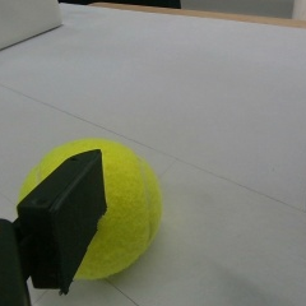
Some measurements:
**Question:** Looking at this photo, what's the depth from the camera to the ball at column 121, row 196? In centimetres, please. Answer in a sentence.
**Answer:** The distance from the camera to the ball at column 121, row 196 is 12.0 cm.

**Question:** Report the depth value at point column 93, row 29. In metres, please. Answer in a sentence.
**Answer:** The camera is separated from point column 93, row 29 by 0.472 m.

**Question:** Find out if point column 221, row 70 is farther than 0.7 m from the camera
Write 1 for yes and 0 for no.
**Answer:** 0

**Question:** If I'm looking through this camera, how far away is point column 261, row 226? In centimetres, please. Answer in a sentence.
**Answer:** The estimated depth of point column 261, row 226 from the camera is 15.3 cm.

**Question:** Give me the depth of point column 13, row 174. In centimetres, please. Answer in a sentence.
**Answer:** The estimated depth of point column 13, row 174 from the camera is 22.4 cm.

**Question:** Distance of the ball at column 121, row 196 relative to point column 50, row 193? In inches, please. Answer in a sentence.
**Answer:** The estimated distance from the ball at column 121, row 196 to point column 50, row 193 is 2.0 in.

